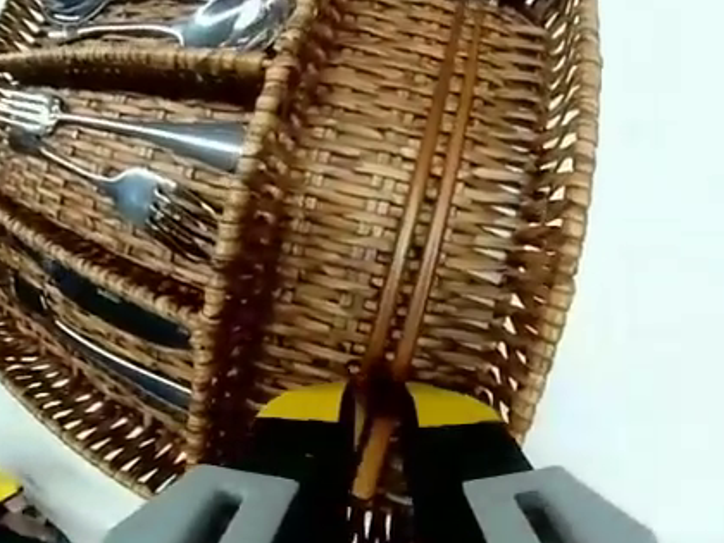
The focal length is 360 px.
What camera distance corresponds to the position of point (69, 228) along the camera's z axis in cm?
14.4

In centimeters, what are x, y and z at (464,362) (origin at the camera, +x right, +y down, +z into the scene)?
(3.8, 3.5, 13.2)

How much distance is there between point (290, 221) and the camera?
0.132 metres

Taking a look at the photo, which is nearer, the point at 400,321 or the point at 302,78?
the point at 302,78

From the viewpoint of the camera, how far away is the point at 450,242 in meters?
0.129

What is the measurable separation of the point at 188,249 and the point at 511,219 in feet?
0.411

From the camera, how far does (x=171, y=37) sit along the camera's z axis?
0.130 metres

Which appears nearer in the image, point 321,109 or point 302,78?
point 302,78

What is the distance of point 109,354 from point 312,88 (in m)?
0.155

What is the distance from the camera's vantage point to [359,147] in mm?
129

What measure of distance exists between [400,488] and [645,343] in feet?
0.425

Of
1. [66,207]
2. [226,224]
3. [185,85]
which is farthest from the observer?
[66,207]

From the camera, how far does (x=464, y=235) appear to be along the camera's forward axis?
0.129 metres

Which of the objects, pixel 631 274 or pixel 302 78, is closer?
pixel 302 78

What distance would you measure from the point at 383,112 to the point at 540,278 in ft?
0.268

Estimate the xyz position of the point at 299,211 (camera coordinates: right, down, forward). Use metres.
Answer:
(-0.023, -0.022, 0.131)

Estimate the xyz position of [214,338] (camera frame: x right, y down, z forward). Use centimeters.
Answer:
(-4.2, 2.0, 9.7)

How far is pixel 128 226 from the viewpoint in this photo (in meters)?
0.139

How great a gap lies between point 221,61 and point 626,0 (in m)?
0.212

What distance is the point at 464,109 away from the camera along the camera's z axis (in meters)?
0.122

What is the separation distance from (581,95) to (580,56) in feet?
0.051

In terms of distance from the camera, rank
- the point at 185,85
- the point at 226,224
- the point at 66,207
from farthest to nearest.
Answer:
1. the point at 66,207
2. the point at 185,85
3. the point at 226,224

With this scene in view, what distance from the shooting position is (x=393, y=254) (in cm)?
12.7
